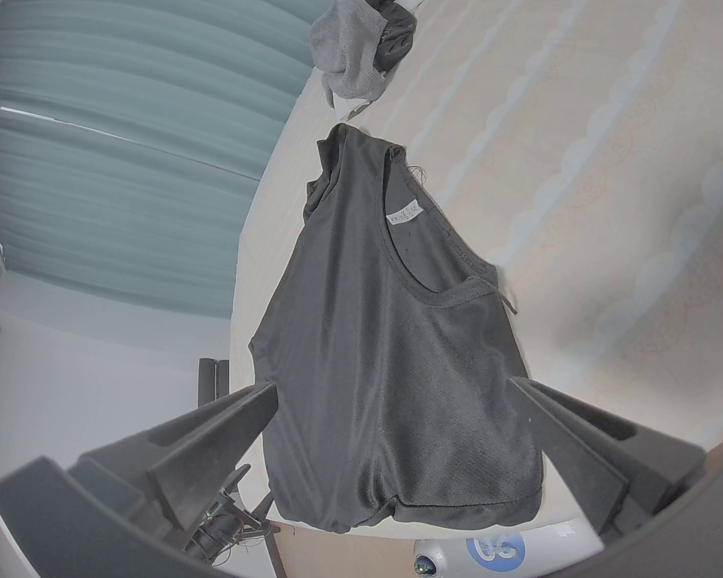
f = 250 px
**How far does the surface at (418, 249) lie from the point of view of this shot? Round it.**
21 cm

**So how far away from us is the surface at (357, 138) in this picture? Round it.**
29 cm

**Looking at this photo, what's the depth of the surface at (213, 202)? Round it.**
156 cm

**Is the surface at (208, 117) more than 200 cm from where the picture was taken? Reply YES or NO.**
NO

